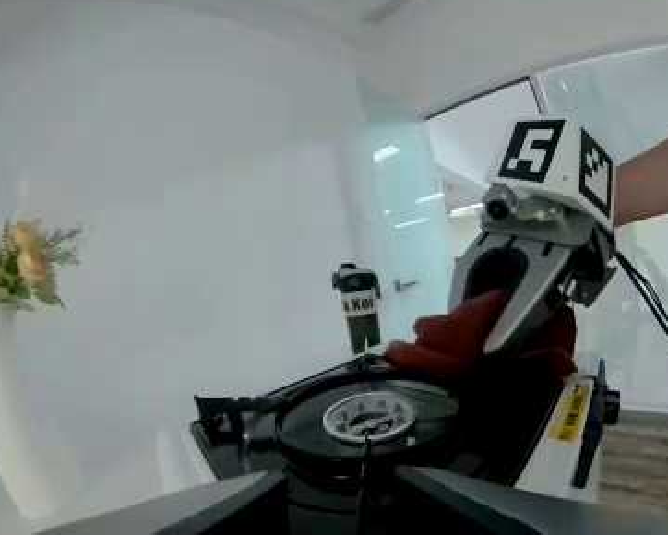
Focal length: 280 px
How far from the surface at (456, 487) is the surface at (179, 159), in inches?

Approx. 47.0 in

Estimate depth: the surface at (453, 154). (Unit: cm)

Approx. 236.3 cm

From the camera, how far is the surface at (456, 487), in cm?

Approx. 5.9 cm

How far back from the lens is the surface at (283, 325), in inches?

Approx. 45.2 in

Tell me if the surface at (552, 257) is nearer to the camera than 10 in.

Yes

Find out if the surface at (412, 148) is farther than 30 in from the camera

Yes

